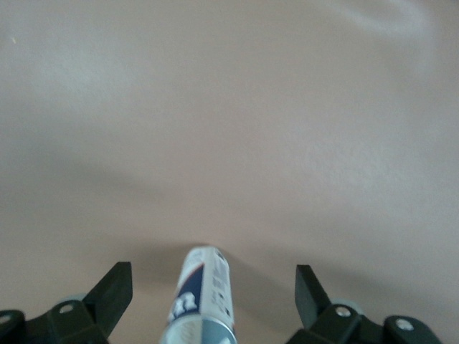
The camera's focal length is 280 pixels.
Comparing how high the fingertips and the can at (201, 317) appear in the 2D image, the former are higher.
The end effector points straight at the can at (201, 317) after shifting 0.020 m to the left and 0.092 m down.
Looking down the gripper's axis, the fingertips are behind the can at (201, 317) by 0.108 m.
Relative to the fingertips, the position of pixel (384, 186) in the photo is higher.
